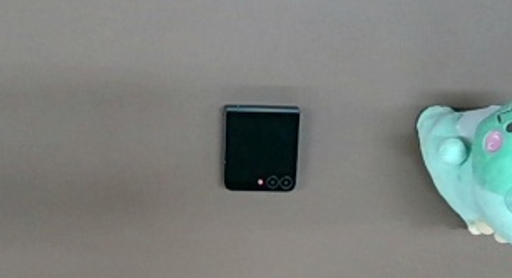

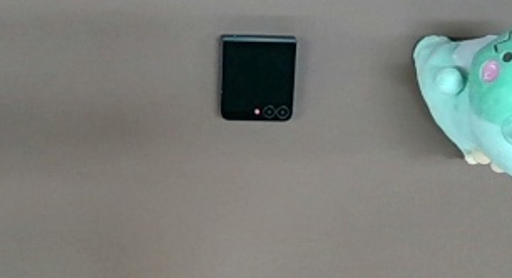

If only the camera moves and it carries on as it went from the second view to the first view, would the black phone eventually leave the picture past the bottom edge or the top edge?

the bottom edge

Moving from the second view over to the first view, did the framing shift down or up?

up

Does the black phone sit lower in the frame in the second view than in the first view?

no

